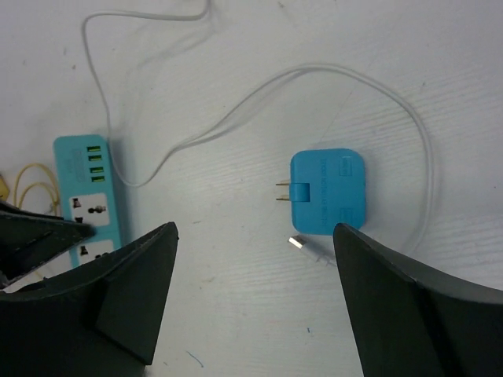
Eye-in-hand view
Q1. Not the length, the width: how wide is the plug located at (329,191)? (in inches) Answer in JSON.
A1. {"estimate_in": 2.2}

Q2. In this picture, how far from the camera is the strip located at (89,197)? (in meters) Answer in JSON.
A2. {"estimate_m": 0.315}

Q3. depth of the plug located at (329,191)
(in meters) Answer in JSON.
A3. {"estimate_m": 0.226}

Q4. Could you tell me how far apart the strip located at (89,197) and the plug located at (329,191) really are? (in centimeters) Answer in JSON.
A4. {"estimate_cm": 24.2}

